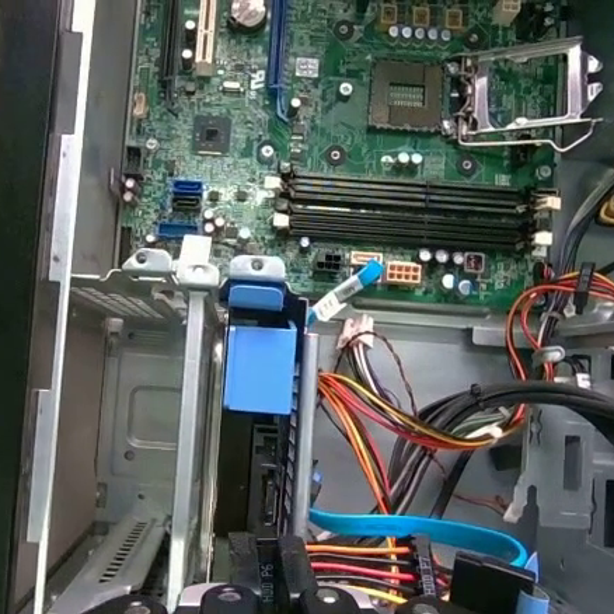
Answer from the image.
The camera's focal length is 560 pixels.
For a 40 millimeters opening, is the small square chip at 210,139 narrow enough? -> yes
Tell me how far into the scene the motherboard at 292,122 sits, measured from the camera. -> I'd say 12.7 inches.
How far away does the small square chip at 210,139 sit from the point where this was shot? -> Depth: 12.7 inches.
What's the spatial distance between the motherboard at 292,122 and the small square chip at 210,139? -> About 1.9 inches apart.
